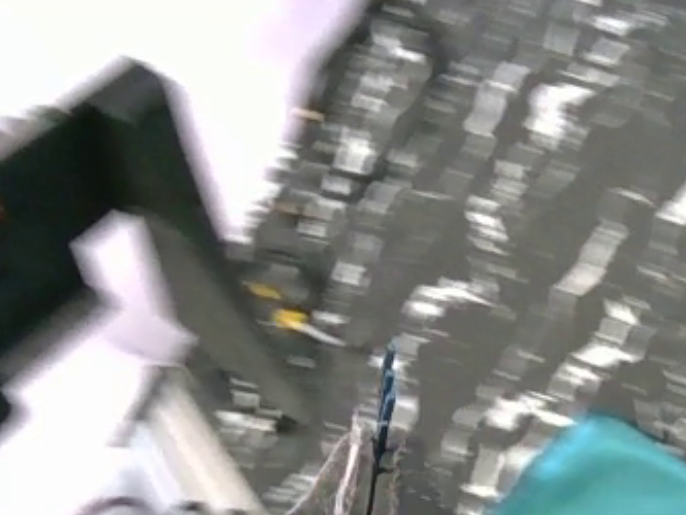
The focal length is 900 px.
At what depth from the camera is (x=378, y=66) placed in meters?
0.719

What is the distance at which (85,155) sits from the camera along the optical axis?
0.271 meters

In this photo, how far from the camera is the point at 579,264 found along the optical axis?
1.705 feet

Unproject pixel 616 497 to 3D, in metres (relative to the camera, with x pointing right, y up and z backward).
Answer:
(0.139, -0.121, -0.432)

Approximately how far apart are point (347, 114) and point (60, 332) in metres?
0.462

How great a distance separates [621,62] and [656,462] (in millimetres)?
247

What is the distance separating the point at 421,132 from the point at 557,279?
0.181 metres

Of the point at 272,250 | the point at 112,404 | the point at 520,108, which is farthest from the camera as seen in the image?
the point at 112,404

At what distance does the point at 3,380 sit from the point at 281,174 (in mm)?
507

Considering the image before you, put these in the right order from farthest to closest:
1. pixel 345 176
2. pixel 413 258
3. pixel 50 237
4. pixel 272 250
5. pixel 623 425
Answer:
pixel 272 250 → pixel 345 176 → pixel 413 258 → pixel 623 425 → pixel 50 237

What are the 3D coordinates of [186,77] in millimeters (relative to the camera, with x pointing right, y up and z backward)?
(-120, 139, -731)

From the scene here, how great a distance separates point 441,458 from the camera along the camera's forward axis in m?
0.558

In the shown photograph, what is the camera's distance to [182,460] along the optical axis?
0.787m

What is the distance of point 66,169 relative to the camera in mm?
268

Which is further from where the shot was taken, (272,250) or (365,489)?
(272,250)

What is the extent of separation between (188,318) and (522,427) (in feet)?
0.879

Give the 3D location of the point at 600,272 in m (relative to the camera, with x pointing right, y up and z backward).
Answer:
(0.149, -0.009, -0.506)

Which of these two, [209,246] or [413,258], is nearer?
[209,246]

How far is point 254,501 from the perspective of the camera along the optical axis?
27.35 inches

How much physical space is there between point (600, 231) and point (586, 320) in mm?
53

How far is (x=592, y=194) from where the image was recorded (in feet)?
1.730

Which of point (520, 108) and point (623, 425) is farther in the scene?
point (520, 108)

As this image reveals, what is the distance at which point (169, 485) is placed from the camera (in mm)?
792
